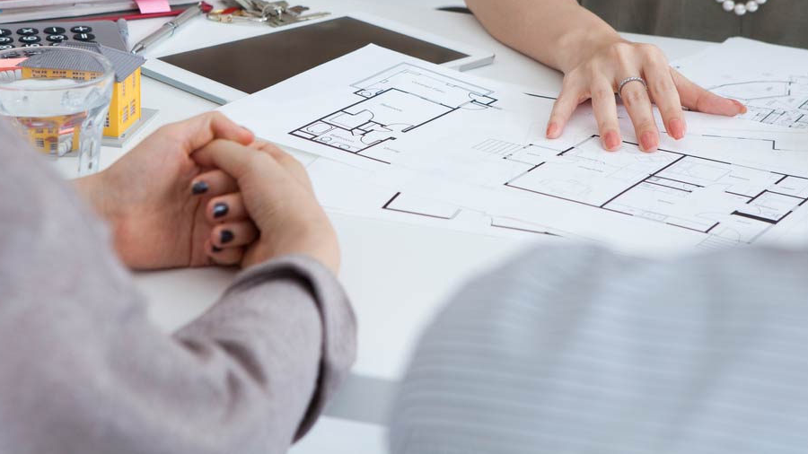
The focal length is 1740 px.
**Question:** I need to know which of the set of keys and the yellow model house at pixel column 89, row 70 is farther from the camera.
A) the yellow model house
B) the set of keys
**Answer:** B

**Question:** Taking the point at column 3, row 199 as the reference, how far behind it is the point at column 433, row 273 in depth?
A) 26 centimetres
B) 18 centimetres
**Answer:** A

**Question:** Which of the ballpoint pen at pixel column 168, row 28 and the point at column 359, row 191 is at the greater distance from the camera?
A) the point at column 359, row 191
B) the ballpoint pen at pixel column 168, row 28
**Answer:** B

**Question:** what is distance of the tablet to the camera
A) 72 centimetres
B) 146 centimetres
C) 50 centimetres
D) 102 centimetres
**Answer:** B

